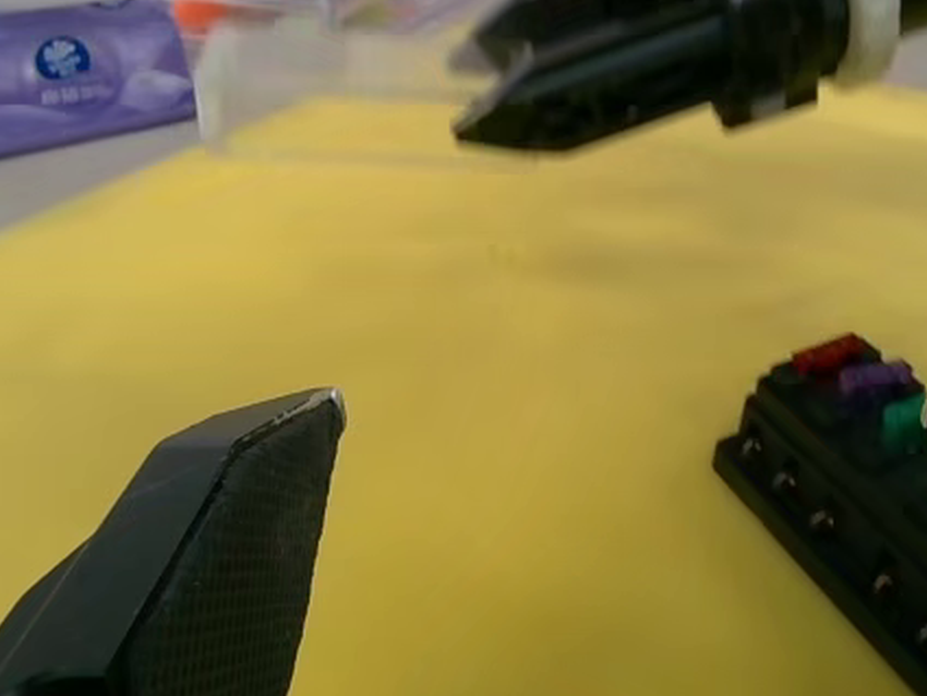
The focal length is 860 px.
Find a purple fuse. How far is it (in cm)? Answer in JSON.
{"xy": [867, 382], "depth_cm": 20.4}
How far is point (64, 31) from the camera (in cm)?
42.5
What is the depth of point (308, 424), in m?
0.090
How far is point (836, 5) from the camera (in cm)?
20.9
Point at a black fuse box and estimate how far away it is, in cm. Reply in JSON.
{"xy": [832, 457], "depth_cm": 19.7}
